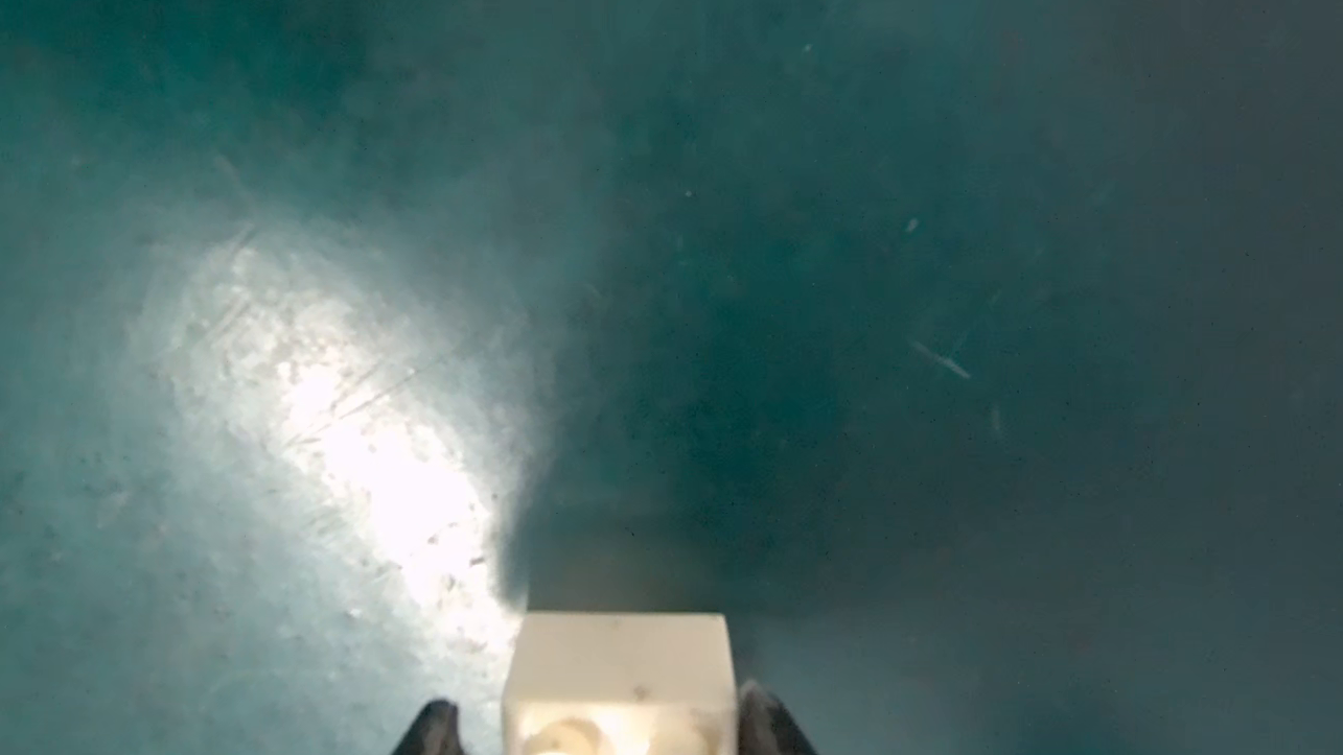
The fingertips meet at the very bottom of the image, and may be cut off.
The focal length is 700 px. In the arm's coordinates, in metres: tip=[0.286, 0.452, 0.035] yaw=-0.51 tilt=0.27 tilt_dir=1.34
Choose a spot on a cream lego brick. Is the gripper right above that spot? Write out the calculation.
Cream lego brick: pixel (618, 688)
Spot straight below the gripper: (584, 745)
Offset right in the picture ~ 0.005 m
Offset up in the picture ~ 0.008 m
Picture right, in the arm's axes = (cos(yaw), sin(yaw)) = (cos(-0.51), sin(-0.51)) = (0.873, -0.488)
Picture up, in the arm's axes = (-sin(yaw), cos(yaw)) = (0.488, 0.873)
Move = offset right * picture right + offset up * picture up = 0.005 * (0.873, -0.488) + 0.008 * (0.488, 0.873) = (0.008, 0.005) m
Goal = tip + move = (0.286, 0.452) + (0.008, 0.005) = (0.294, 0.457) m
Length of the move = sqrt(0.008**2 + 0.005**2) = 0.009 m
Lined up (within 0.02 m)? 0.009 < 0.02, so yes
